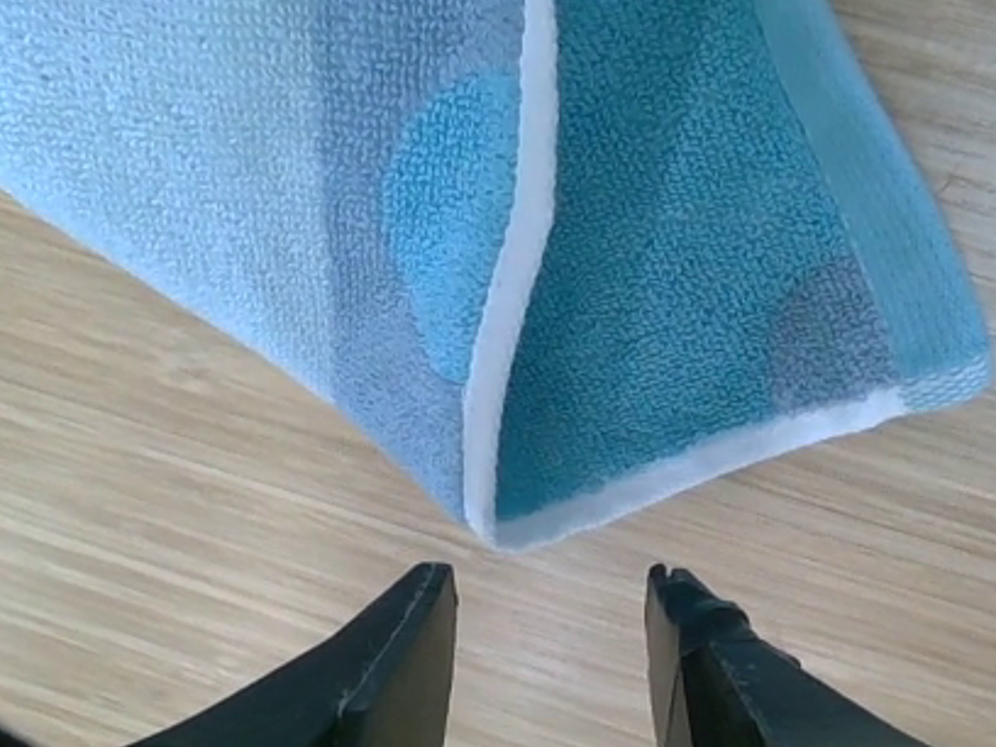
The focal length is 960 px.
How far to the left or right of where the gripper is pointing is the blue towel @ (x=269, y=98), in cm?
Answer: My estimate is 3.7 cm to the left.
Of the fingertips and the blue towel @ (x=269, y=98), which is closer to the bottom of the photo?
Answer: The fingertips are nearer the bottom of the photo than the blue towel @ (x=269, y=98).
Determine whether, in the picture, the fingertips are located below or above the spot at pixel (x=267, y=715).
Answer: The fingertips appear above the spot at pixel (x=267, y=715) in the picture.
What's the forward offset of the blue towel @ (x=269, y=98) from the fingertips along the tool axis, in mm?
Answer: Looks like 38 mm.
